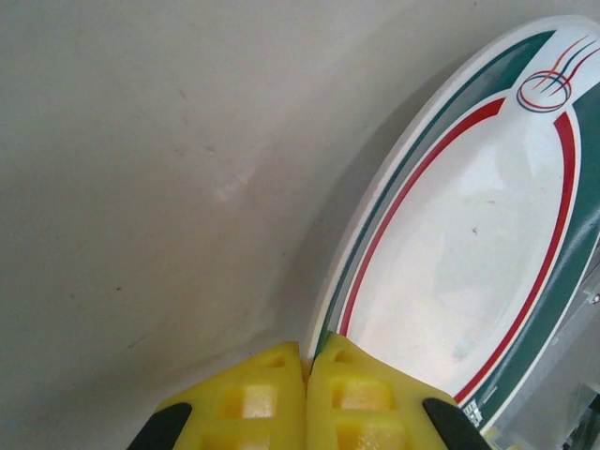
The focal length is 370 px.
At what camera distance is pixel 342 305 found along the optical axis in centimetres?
9.7

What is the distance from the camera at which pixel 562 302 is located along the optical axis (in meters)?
0.19

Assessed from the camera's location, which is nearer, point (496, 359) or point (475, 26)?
point (475, 26)

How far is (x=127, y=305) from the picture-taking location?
74 mm

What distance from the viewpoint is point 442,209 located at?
0.12 meters

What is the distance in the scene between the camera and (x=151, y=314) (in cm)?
7.8

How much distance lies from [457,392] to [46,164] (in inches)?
7.26

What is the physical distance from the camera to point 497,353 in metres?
0.18

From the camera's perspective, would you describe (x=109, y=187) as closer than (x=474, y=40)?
Yes

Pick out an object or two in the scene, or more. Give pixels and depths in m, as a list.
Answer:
- pale beige countertop [142,142]: 0.064 m
- green-and-red-ringed round white plate [469,233]: 0.133 m

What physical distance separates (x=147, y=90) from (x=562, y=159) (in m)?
0.15

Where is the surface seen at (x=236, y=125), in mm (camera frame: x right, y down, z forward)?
(-13, -19, 72)

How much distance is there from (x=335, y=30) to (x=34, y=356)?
0.283 ft

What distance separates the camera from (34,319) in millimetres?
65

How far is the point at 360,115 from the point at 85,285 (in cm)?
6.9

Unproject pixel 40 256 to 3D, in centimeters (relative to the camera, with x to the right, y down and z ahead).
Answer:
(-4.4, 0.5, 6.1)

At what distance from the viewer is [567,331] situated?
0.30m
